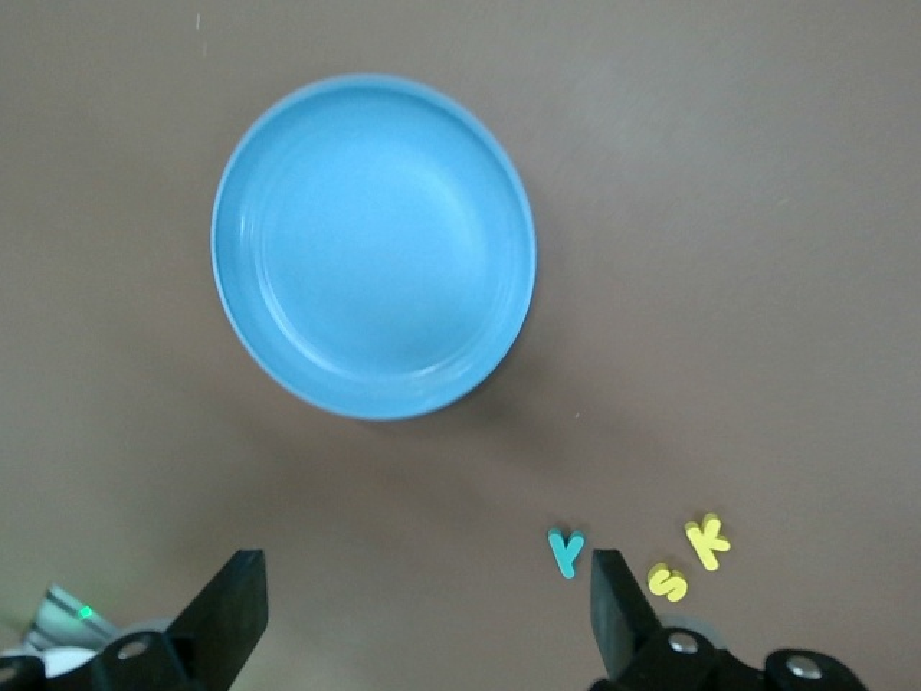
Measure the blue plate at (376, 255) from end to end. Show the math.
Real size ≈ 19.9 cm
Opposite edges: (373, 75), (373, 418)
Size in pixels = 418 - 75 = 343 px
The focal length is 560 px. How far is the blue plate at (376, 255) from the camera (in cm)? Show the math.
Distance from the camera = focal length × real size / size in pixels = 560 × 19.9 / 343 = 32.5 cm
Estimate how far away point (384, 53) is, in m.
0.323
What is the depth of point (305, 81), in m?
0.334
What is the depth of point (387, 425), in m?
0.377
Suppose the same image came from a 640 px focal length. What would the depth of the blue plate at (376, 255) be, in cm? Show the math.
Distance from the camera = focal length × real size / size in pixels = 640 × 19.9 / 343 = 37.1 cm
